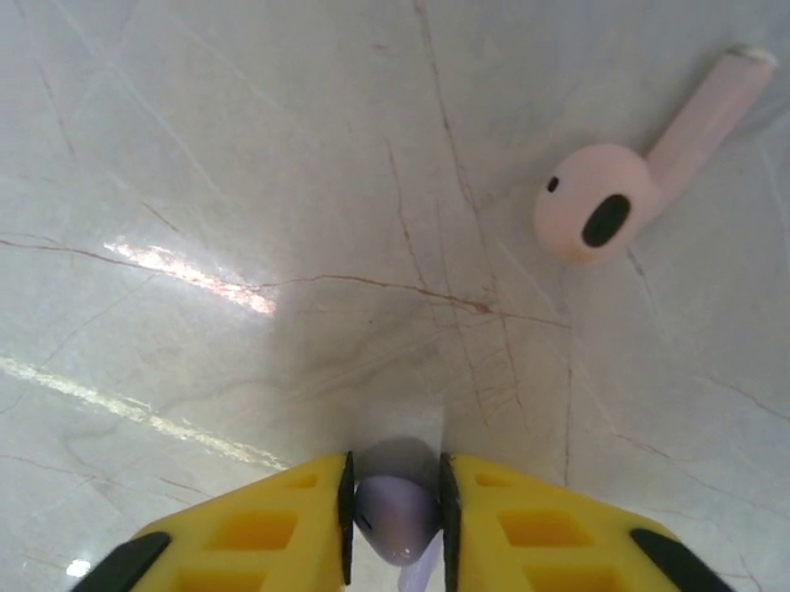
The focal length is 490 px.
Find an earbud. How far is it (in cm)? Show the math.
Position in the image: (605, 191)
Opposite edges: (548, 248), (754, 48)
Size in the image = √((754 − 548)² + (248 − 48)²) = 287 px
Real size ≈ 3.3 cm
Distance = focal length × real size ÷ size in the image = 490 × 3.3 ÷ 287 = 5.6 cm
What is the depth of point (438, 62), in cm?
6.3
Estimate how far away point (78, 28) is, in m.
0.06
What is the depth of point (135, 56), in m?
0.07
